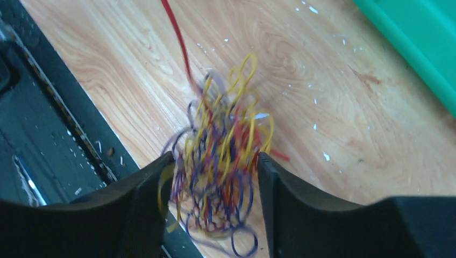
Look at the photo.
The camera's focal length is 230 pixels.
The green plastic bin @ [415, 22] is positioned to the gripper's right.
Along where the gripper points, the separation between its tips and the green plastic bin is 6.4 cm.
